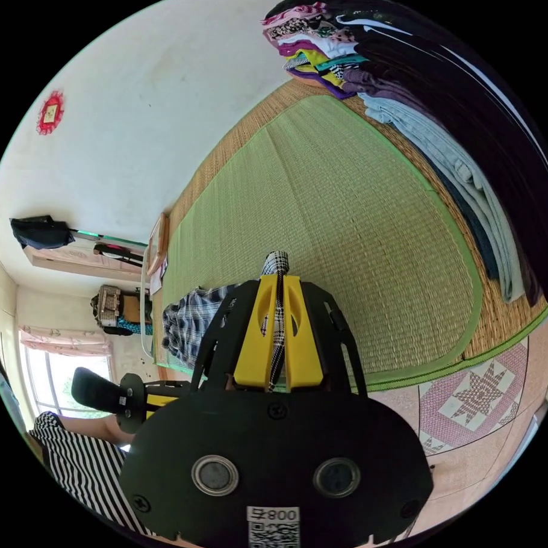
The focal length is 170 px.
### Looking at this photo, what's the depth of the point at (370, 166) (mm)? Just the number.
229

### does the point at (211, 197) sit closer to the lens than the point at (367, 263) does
no

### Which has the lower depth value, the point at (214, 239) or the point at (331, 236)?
point at (331, 236)

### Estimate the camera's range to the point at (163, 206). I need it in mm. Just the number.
976

